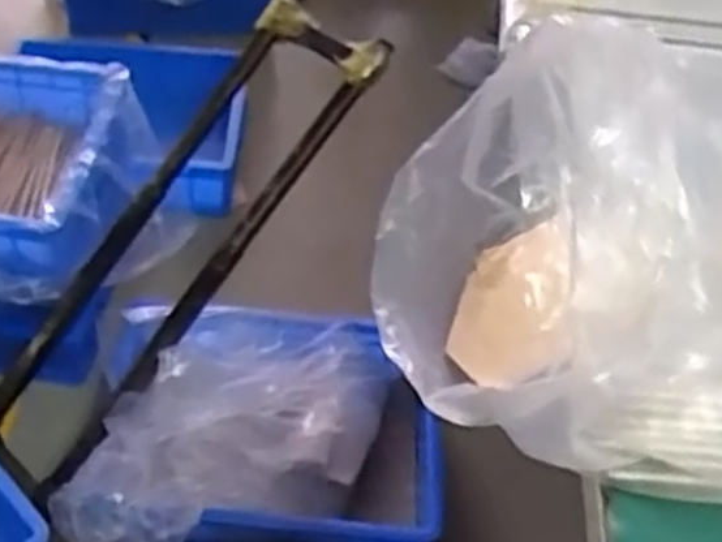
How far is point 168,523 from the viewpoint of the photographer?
41.04 inches

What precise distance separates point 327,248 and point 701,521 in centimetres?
112.3

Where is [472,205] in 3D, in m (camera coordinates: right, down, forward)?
(0.061, -0.037, 0.558)

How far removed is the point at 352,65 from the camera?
1082mm

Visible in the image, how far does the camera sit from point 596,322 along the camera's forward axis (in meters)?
0.387

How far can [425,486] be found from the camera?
3.971 ft

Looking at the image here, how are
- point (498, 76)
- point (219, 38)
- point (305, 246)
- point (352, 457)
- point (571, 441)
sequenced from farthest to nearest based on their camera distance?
point (219, 38)
point (305, 246)
point (352, 457)
point (498, 76)
point (571, 441)

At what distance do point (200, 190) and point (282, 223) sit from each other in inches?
5.15

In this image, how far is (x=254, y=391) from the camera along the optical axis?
44.99 inches

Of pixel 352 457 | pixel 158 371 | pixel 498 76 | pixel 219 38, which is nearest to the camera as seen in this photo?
pixel 498 76

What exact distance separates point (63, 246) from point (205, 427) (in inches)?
10.32

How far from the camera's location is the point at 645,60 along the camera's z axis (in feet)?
1.384

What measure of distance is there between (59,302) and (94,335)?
4.42 inches

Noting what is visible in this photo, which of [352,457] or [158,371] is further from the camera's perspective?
[352,457]

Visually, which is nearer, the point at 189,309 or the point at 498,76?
the point at 498,76

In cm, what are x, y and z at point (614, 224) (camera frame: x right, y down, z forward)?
(9.8, -1.8, 39.6)

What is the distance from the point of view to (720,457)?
45.7 cm

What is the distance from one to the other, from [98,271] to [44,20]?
78.7cm

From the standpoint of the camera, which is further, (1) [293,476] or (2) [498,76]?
(1) [293,476]

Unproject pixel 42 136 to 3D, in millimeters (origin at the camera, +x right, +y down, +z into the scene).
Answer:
(-396, -167, 1198)

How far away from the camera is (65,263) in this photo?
110.9 centimetres

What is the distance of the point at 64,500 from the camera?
104.7 centimetres

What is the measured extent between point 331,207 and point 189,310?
16.39 inches
